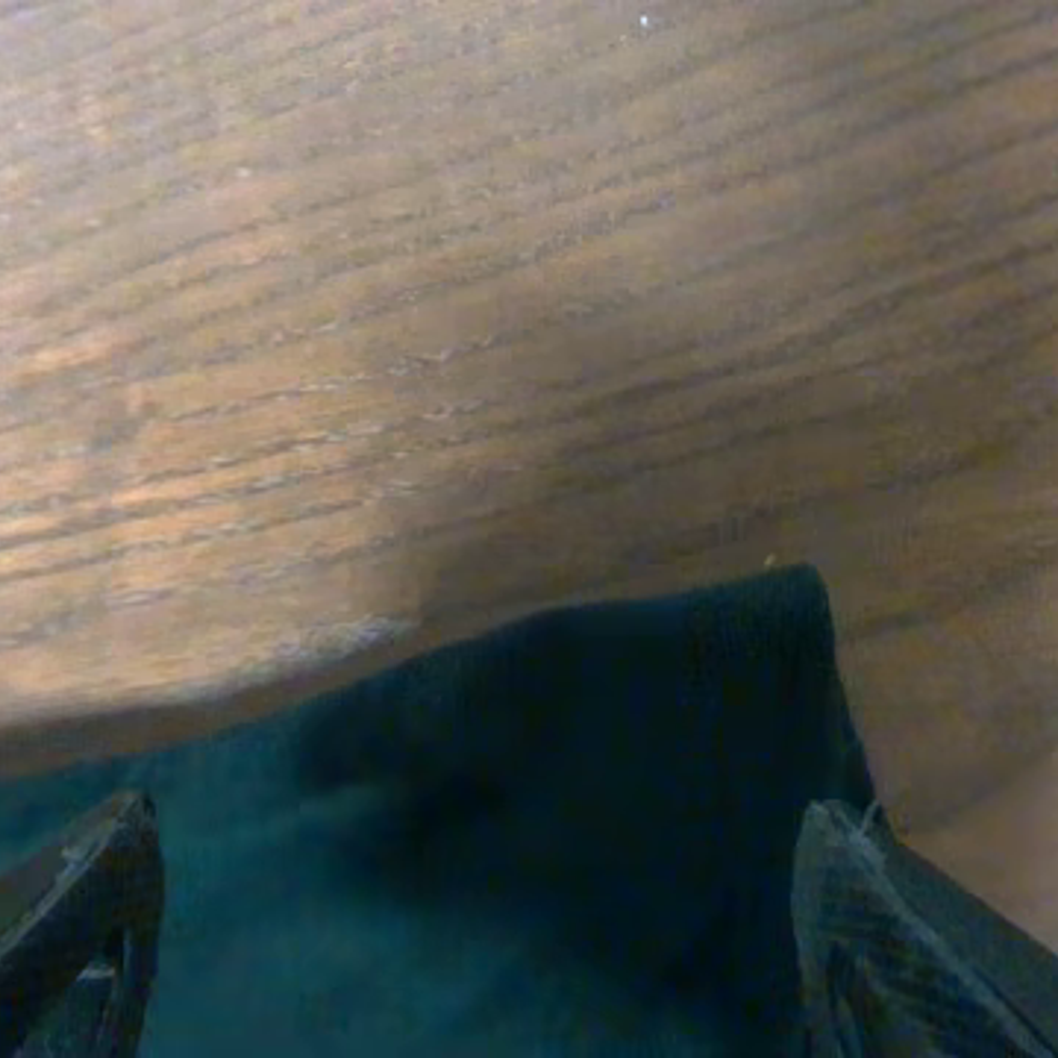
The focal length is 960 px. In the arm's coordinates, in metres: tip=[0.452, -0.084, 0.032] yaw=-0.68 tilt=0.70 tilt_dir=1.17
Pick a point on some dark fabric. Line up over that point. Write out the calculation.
Dark fabric: at (477, 847)
Spot straight below the gripper: (544, 840)
Offset right in the image: about -0.009 m
Offset up in the image: about -0.001 m
Image right, in the arm's axes = (cos(yaw), sin(yaw)) = (cos(-0.68), sin(-0.68)) = (0.778, -0.629)
Image up, in the arm's axes = (-sin(yaw), cos(yaw)) = (0.629, 0.778)
Move = offset right * image right + offset up * image up = -0.009 * (0.778, -0.629) + (-0.001) * (0.629, 0.778) = (-0.008, 0.005) m
Goal = tip + move = (0.452, -0.084) + (-0.008, 0.005) = (0.444, -0.079) m
Length of the move = sqrt((-0.008)^2 + 0.005^2) = 0.009 m
Lined up to begin with (within 0.02 m)? 0.009 < 0.02, so yes
